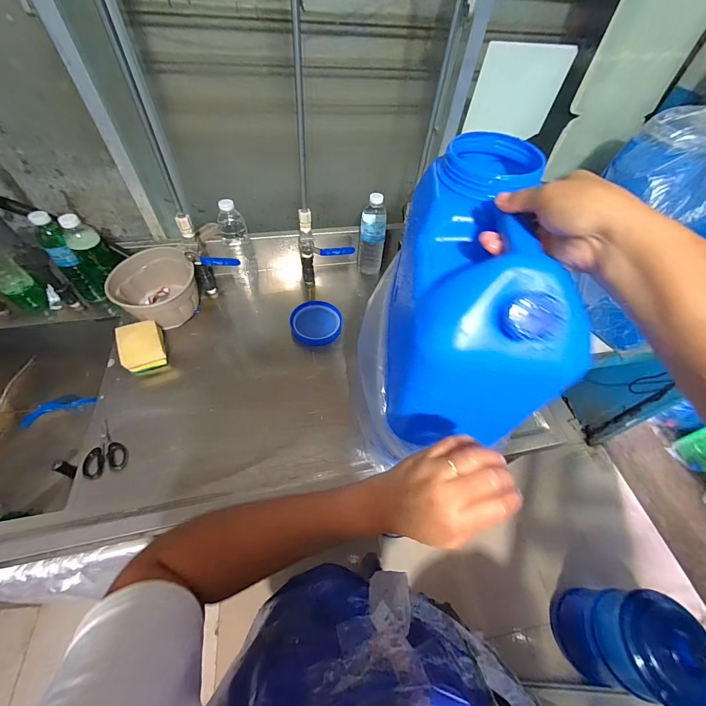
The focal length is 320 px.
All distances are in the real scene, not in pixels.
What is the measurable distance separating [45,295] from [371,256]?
81.2 centimetres

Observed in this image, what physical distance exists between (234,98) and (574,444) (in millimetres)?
1960

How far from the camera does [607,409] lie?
1476 millimetres

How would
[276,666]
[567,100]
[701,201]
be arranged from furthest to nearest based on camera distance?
[567,100] > [701,201] > [276,666]

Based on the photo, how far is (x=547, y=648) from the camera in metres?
1.174

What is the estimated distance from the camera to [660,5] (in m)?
0.612

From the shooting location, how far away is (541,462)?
1.570 meters

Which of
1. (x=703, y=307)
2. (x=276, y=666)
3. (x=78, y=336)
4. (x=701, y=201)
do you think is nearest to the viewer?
(x=703, y=307)

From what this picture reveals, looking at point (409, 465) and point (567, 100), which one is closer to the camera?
point (409, 465)

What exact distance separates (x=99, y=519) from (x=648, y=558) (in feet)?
6.306

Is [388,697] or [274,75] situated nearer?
[388,697]

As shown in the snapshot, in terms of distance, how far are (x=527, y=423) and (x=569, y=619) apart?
98.2 cm

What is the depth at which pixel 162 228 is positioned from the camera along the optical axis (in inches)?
32.25

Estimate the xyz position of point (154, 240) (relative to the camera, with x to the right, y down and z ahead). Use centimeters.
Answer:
(-51.2, -29.0, 81.3)

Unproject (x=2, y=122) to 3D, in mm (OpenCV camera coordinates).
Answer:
(-716, -471, 644)

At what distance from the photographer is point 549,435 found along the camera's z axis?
0.625 meters

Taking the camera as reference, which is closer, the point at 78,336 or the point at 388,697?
the point at 388,697

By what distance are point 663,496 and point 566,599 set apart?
0.814 metres

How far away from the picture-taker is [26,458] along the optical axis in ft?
3.253

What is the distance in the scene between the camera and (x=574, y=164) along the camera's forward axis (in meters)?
0.833

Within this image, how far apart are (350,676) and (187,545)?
181 mm

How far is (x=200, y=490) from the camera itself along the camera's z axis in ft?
1.834

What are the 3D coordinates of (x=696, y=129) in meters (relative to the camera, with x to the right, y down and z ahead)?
(0.647, -0.421, 0.594)
